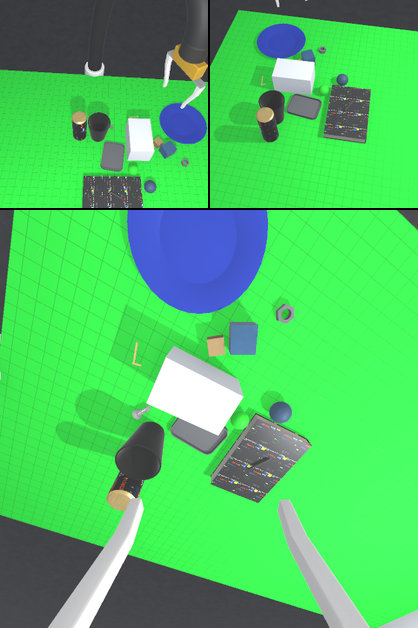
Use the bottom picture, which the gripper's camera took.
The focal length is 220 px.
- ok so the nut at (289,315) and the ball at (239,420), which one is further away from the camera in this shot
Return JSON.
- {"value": "ball"}
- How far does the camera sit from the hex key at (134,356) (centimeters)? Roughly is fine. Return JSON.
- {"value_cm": 40}
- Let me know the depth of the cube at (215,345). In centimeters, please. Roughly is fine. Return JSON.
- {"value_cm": 37}
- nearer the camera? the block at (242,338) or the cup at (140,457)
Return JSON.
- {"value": "block"}
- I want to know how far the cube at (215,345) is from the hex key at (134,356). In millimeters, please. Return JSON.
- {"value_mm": 150}
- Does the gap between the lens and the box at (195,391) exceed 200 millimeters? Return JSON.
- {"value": true}
